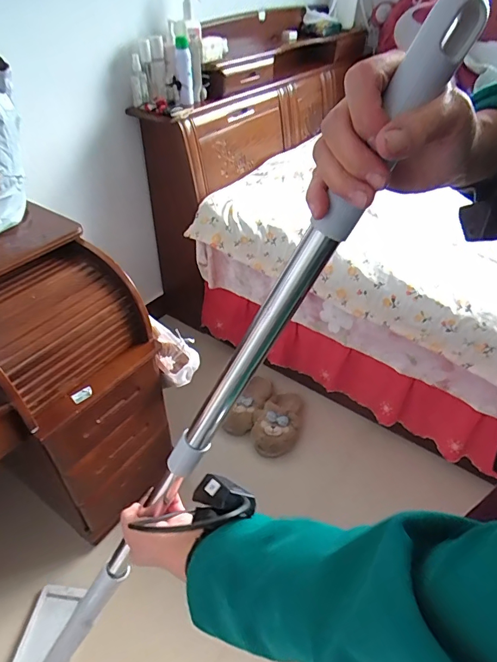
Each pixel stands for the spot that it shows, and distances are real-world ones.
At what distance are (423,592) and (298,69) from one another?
6.113ft

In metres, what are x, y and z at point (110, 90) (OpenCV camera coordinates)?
(-0.385, -0.670, 1.190)

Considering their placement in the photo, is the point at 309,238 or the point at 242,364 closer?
the point at 309,238

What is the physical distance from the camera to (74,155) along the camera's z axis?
4.297 feet

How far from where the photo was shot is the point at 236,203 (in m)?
1.33

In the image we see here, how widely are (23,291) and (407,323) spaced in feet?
2.90

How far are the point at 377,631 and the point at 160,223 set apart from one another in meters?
1.39

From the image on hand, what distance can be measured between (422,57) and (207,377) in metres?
1.34

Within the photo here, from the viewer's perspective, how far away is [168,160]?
132.4 centimetres

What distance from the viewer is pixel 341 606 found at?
0.794 feet

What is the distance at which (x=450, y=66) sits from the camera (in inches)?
9.14

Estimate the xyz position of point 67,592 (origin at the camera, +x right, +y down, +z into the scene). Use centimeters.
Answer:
(-43.5, 63.1, 102.9)

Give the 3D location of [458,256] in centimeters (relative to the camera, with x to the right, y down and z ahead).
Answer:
(62.1, -22.1, 126.4)

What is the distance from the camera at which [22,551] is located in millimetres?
1130

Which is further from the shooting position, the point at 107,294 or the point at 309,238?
the point at 107,294

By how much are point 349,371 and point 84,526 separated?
0.85 meters

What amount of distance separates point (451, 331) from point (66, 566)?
1.14 m

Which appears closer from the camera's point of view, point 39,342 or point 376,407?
point 39,342

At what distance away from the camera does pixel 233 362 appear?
1.171 feet

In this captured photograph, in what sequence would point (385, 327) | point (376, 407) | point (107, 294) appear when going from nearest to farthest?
point (107, 294)
point (385, 327)
point (376, 407)

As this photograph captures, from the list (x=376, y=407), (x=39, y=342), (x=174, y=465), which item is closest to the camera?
(x=174, y=465)

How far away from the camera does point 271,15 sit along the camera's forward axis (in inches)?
64.00

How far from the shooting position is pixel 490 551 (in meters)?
0.19
